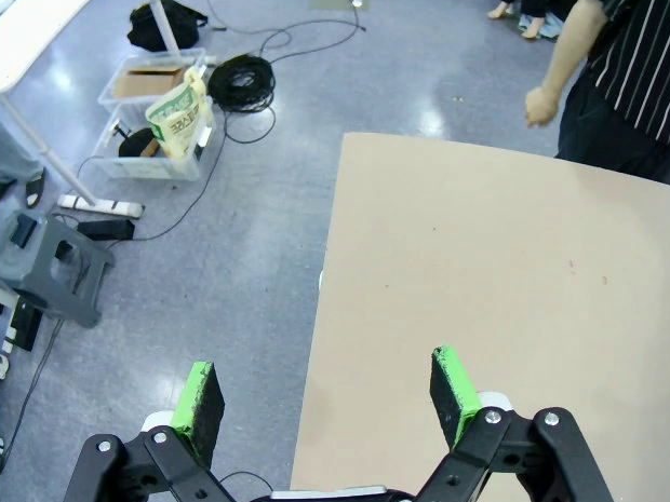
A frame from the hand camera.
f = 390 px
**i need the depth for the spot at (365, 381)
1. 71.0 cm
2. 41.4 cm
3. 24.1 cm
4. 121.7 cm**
2

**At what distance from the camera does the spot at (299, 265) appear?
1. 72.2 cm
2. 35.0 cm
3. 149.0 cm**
3

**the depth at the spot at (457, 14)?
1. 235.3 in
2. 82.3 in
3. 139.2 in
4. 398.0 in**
2

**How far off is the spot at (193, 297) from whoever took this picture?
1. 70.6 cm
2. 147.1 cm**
2

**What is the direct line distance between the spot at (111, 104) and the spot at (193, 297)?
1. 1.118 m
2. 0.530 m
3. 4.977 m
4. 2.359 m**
1

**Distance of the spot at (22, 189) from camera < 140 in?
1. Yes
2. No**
1

